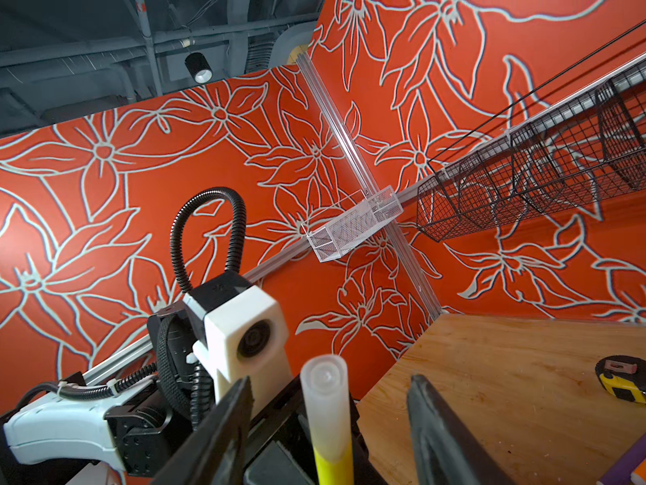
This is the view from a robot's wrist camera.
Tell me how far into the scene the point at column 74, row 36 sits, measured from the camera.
Roughly 2053 mm.

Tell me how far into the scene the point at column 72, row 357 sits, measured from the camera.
Roughly 581 mm.

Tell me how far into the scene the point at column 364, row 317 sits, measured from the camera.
Roughly 852 mm.

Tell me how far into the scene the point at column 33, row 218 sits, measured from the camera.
Roughly 592 mm.

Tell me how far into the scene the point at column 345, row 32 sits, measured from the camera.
Roughly 733 mm.

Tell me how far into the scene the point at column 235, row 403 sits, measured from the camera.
Roughly 81 mm.

